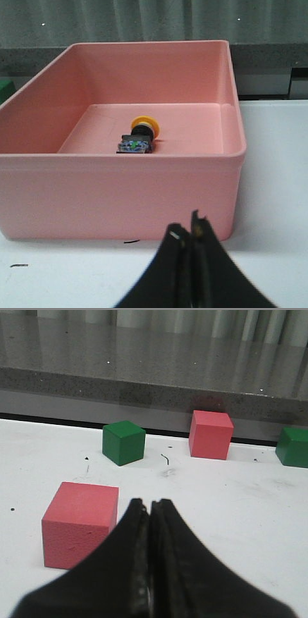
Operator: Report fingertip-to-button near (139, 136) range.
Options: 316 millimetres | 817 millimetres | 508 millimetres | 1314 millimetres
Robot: 316 millimetres
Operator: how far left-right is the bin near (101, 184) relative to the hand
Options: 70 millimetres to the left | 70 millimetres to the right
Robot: 70 millimetres to the left
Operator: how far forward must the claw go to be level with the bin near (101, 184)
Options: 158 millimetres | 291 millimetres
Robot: 158 millimetres
